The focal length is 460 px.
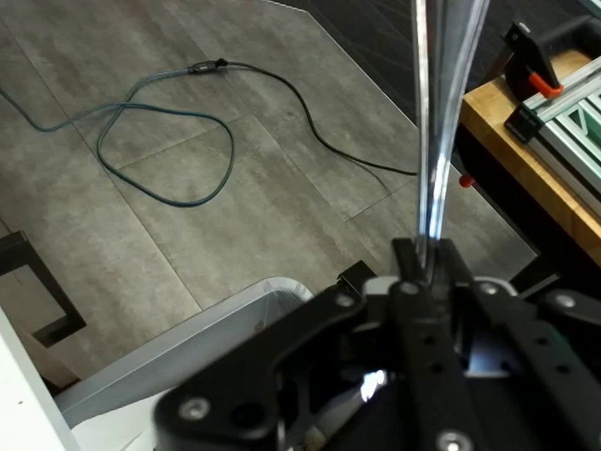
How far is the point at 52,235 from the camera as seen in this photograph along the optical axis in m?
1.155

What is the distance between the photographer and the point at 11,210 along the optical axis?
116.6 centimetres

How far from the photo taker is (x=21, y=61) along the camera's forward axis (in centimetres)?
139.7

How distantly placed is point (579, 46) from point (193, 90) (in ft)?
3.663

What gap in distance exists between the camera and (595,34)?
0.665 metres

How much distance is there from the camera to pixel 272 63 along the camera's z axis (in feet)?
5.283

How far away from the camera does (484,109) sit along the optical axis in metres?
0.575

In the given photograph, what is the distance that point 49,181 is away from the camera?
122.4 cm

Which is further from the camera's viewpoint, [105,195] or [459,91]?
[105,195]

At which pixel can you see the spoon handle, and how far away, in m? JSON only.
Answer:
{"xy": [432, 200], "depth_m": 0.154}

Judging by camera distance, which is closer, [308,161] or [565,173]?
[565,173]

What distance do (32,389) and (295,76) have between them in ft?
4.935

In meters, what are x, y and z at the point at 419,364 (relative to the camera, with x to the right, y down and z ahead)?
(0.023, 0.027, 0.087)

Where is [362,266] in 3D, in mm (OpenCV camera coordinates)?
(157, 103, 1142)

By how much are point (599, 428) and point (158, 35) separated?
1.715m

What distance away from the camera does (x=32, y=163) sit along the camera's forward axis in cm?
124.0

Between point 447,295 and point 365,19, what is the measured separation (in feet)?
6.298
